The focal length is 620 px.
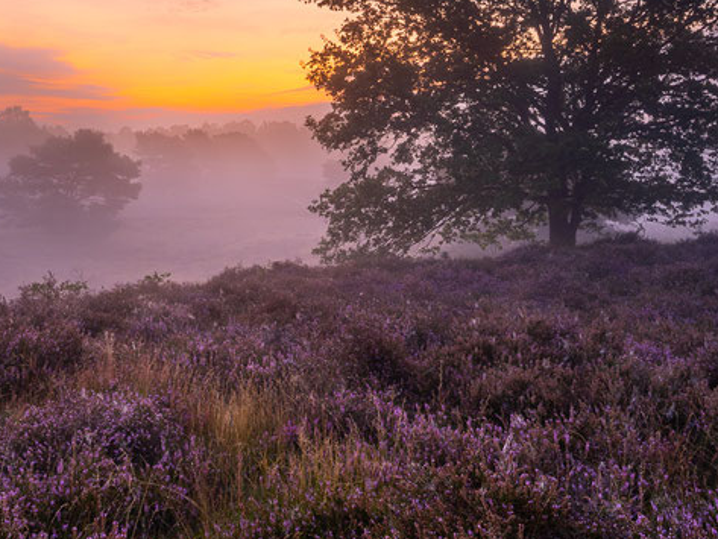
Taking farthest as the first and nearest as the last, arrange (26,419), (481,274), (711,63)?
(711,63) > (481,274) > (26,419)

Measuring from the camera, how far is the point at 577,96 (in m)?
19.2

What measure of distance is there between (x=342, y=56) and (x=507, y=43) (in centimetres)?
455

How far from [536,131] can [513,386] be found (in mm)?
13968

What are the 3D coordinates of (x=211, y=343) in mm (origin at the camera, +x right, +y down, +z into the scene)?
(-1721, 837, 6991)

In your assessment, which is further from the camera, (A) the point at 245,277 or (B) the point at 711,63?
(B) the point at 711,63

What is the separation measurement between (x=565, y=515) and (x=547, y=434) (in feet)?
3.85

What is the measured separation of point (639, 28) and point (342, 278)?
10403 millimetres

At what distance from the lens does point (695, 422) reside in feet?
16.7

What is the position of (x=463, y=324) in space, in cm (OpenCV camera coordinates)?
(110, 60, 780)

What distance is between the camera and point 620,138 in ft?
61.7

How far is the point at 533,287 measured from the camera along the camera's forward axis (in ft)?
39.9

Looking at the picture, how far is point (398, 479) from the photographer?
11.1 feet

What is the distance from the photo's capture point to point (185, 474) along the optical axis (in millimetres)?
3698

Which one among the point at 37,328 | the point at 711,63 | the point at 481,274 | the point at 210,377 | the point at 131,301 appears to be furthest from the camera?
the point at 711,63

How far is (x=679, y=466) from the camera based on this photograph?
4085 mm

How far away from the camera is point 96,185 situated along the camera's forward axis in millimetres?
67859

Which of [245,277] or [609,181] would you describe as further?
[609,181]

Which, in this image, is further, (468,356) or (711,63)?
(711,63)

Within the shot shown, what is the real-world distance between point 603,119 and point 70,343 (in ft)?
52.7

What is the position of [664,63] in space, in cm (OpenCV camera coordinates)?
(748, -539, 1768)

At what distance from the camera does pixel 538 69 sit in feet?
60.4

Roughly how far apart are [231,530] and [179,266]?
6464 cm
